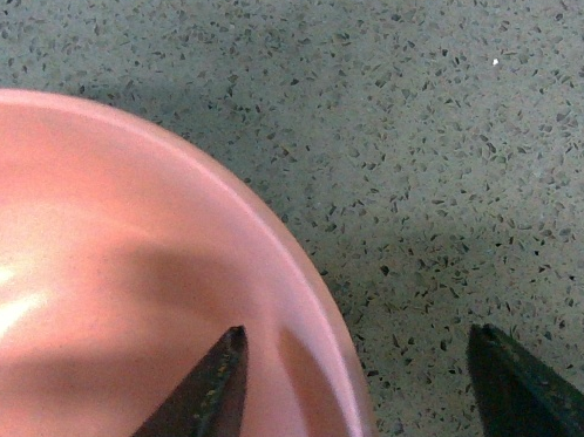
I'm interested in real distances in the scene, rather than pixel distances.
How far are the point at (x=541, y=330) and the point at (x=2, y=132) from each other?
13.8 cm

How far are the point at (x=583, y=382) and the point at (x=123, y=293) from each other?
12.6 cm

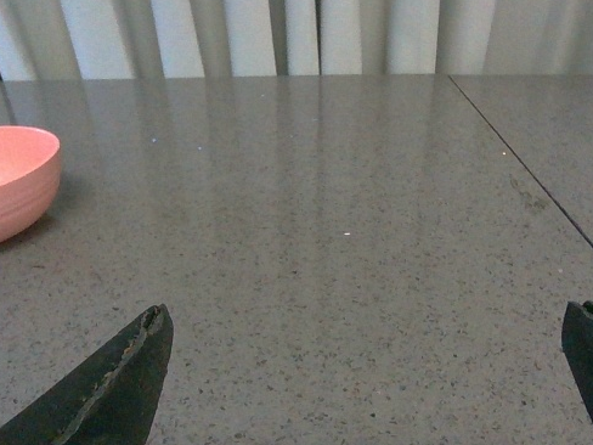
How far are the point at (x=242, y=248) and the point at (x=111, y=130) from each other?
29.4 cm

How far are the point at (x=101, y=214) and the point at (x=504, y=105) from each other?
47.1 cm

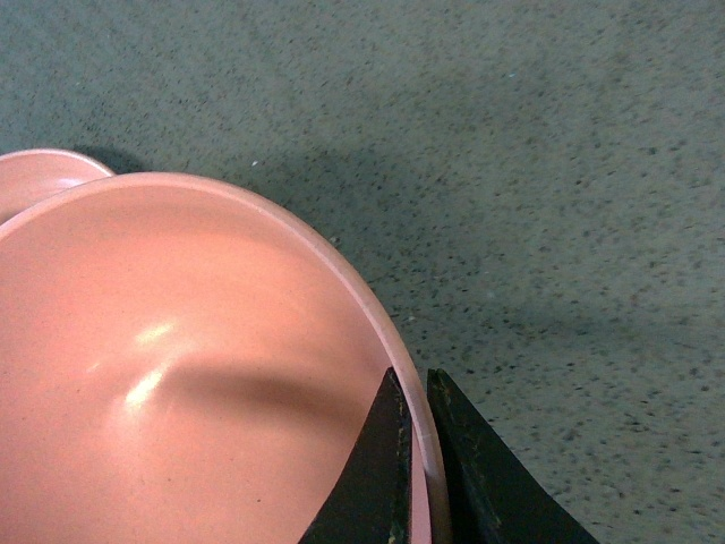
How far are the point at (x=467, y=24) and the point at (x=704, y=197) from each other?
13.9 cm

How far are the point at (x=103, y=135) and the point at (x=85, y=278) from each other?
19.5 cm

